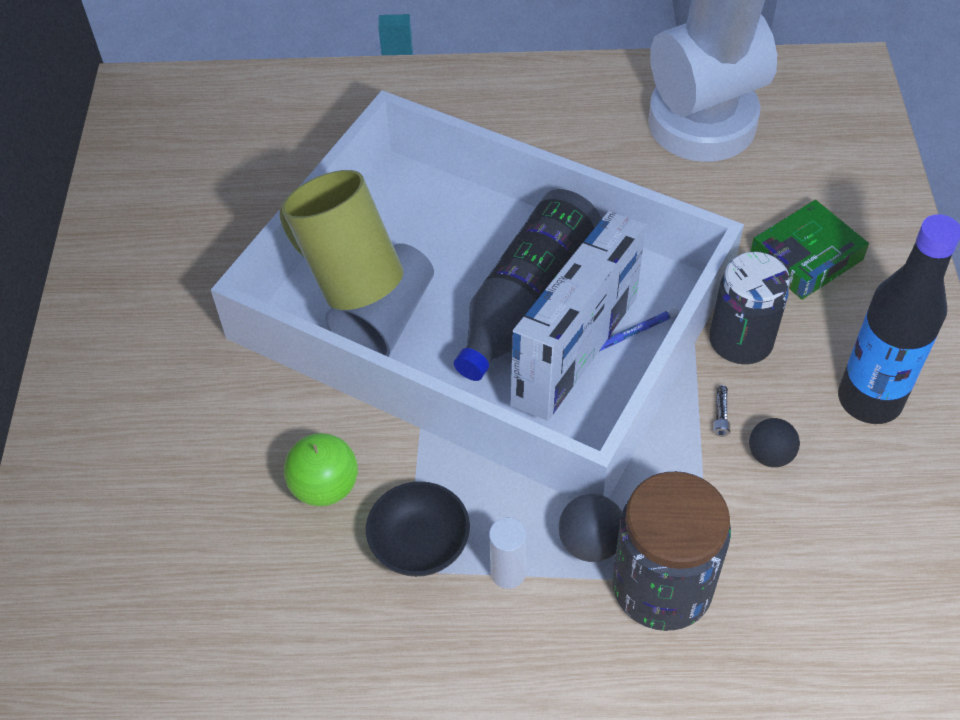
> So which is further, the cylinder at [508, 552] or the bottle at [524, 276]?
bottle
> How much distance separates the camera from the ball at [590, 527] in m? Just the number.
1.00
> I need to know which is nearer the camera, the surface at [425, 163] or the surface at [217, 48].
surface at [425, 163]
